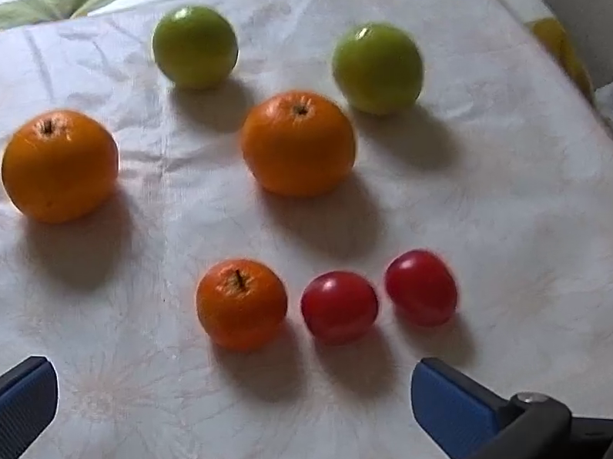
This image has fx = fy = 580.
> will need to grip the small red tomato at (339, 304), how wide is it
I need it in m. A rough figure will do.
It's about 0.03 m across.
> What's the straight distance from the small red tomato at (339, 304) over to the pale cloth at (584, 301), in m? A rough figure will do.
It's about 0.13 m.
